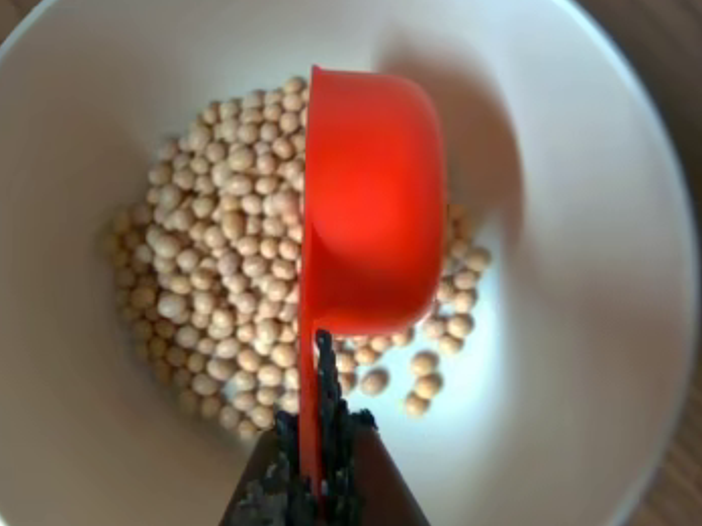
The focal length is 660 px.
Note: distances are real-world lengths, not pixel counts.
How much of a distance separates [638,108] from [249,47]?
0.337 ft

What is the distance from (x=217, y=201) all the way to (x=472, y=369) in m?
0.09

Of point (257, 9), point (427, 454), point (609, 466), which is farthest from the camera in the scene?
point (427, 454)

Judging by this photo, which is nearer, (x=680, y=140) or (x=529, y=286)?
(x=529, y=286)

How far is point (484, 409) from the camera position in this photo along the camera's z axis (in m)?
0.19

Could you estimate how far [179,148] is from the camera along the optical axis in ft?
0.65

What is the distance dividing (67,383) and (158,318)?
3.6 cm

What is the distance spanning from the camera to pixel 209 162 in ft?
0.65

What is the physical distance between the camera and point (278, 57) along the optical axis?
190 mm

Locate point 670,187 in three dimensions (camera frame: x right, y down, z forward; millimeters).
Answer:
(67, -16, 142)

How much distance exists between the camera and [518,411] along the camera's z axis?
179 mm

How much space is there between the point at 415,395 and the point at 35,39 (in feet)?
0.46

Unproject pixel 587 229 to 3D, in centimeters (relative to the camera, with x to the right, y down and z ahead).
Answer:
(5.8, -0.8, 16.6)

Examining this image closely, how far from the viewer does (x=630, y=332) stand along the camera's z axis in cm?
15.3

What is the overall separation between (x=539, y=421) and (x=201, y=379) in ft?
0.31

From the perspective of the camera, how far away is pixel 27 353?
0.16 m

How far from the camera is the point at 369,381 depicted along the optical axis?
7.83 inches

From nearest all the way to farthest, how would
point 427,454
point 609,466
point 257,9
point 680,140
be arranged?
point 609,466, point 257,9, point 427,454, point 680,140

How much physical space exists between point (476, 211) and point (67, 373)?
0.414 feet

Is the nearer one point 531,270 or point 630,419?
point 630,419

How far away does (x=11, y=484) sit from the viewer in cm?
13.9

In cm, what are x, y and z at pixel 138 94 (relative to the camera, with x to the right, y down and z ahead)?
(-6.0, -4.7, 17.9)

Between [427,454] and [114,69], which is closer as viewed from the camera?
[114,69]
